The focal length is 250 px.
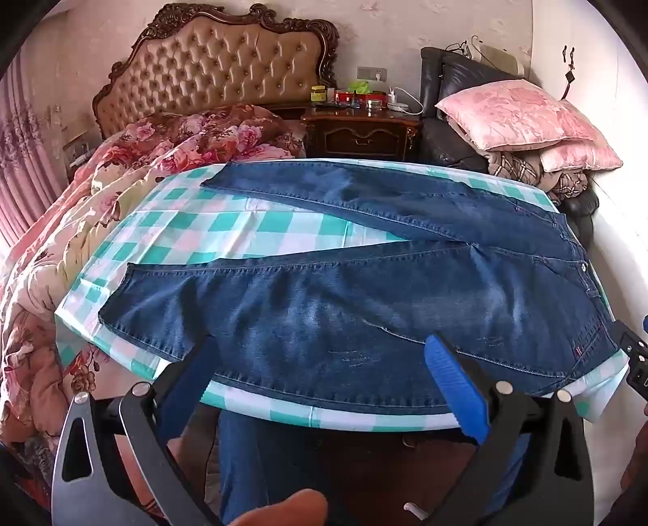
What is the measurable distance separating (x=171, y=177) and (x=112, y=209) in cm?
22.8

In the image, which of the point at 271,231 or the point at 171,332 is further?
the point at 271,231

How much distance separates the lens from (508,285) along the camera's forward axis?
0.29 metres

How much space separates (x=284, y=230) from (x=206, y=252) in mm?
147

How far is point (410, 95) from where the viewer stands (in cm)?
108.9

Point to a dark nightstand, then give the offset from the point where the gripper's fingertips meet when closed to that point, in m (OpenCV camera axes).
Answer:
(360, 130), offset (0.175, -0.683, 0.923)

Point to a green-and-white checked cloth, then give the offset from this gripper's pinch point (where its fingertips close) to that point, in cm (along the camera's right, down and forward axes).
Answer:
[243, 226], offset (-15.2, -11.1, 32.3)

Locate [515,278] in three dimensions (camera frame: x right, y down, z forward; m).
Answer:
(0.295, 0.019, 0.300)

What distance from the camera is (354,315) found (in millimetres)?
297

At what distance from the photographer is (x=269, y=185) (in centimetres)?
52.8

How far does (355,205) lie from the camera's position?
1.380ft

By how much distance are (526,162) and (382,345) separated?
3.123 feet

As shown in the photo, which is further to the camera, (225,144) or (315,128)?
(315,128)

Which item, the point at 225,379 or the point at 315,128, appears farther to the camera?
the point at 315,128

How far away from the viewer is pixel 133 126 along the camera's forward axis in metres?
1.15

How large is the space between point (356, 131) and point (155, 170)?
35.10 inches

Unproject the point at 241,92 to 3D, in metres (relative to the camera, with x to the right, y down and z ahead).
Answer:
(-0.518, -1.098, 1.228)

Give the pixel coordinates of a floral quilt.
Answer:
(81, 226)

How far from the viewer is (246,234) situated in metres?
0.44

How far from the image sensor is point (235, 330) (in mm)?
297
